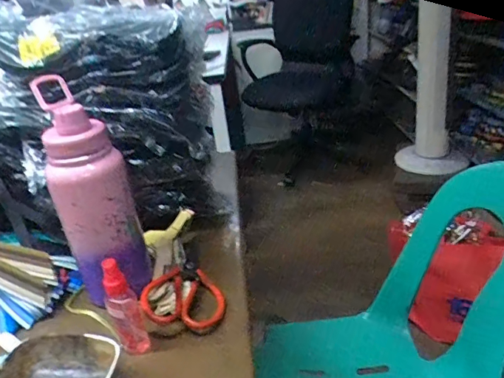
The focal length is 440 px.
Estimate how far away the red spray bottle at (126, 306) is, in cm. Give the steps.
Edge pixels: (107, 257), (136, 354)
Actual span ≈ 11.2 cm
Apparent span = √((136 − 107)² + (354 − 257)²) = 101 px
Distance = focal length × actual span ÷ apparent span = 440 × 11.2 ÷ 101 = 48.8 cm
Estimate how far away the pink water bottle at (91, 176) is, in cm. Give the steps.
Edge pixels: (61, 77), (133, 289)
Actual span ≈ 27.7 cm
Apparent span = √((133 − 61)² + (289 − 77)²) = 224 px
Distance = focal length × actual span ÷ apparent span = 440 × 27.7 ÷ 224 = 54.4 cm
